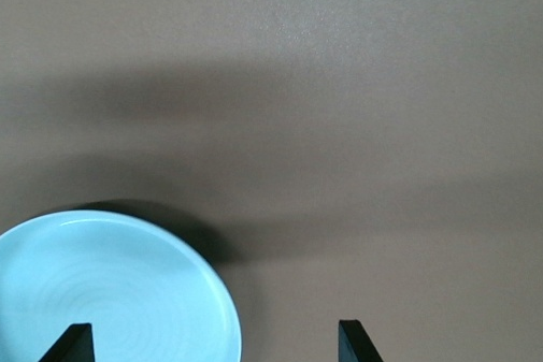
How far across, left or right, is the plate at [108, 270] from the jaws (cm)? left 8 cm
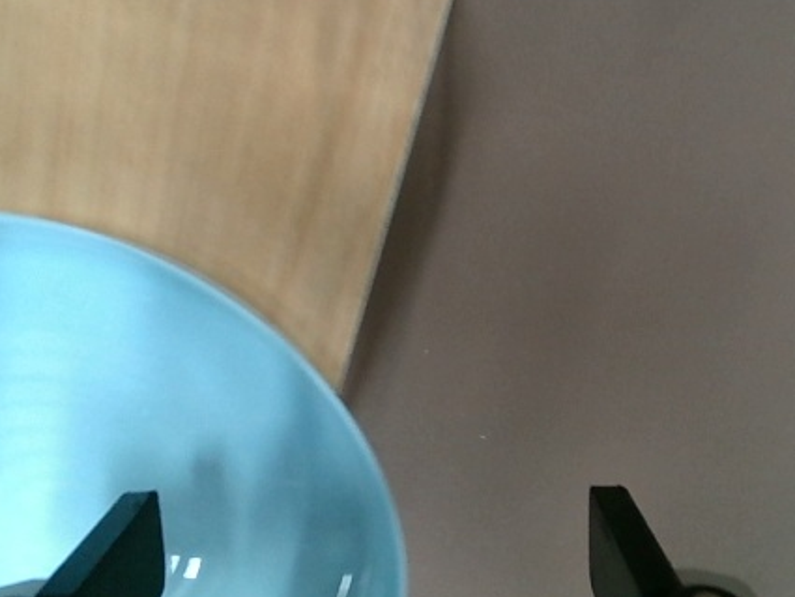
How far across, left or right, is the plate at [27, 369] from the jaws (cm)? left 8 cm
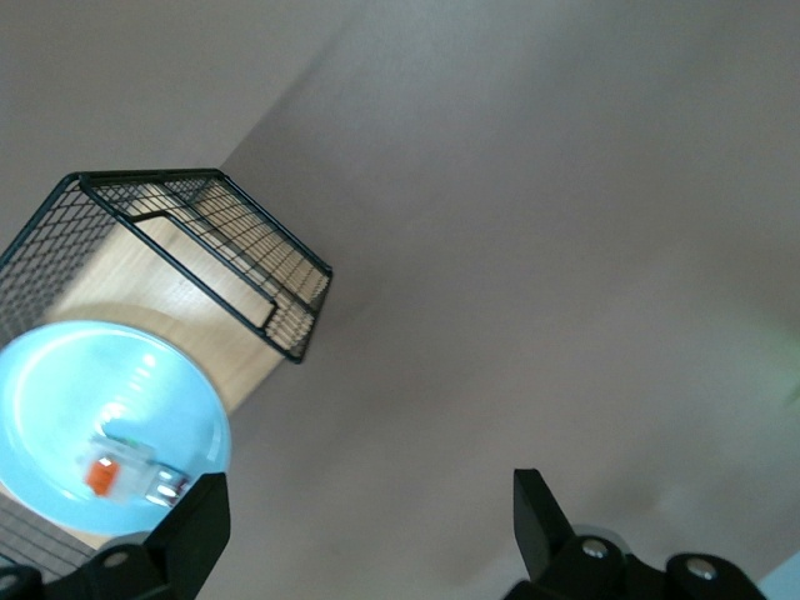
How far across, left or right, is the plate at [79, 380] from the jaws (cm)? left 23 cm
